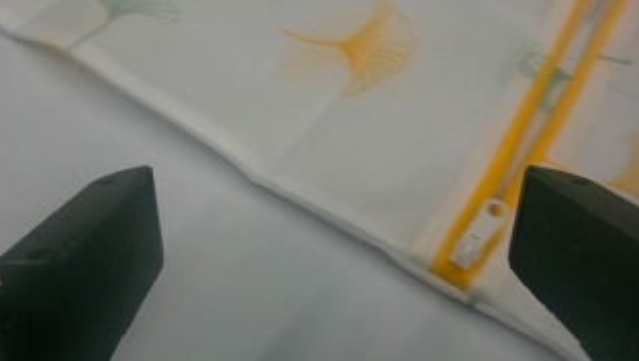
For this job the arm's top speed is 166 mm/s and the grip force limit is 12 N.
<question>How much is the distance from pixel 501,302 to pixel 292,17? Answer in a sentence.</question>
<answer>The straight-line distance between pixel 501,302 and pixel 292,17 is 16.4 cm.</answer>
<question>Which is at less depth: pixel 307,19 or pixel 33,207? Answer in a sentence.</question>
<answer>Of pixel 33,207 and pixel 307,19, the one nearer the lens is pixel 33,207.</answer>
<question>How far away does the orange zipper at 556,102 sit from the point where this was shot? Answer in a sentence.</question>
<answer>The orange zipper at 556,102 has a depth from the camera of 19.8 cm.</answer>
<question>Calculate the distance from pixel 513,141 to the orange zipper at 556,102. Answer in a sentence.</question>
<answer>The vector from pixel 513,141 to the orange zipper at 556,102 has a length of 3.7 cm.</answer>
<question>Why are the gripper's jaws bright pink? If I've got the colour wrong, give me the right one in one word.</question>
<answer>Black</answer>
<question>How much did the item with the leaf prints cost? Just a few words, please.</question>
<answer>Can't tell from the photo.</answer>
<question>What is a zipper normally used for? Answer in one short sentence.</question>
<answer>It opens and closes things such as bags or clothes.</answer>
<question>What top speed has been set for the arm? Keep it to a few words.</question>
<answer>166 mm/s</answer>
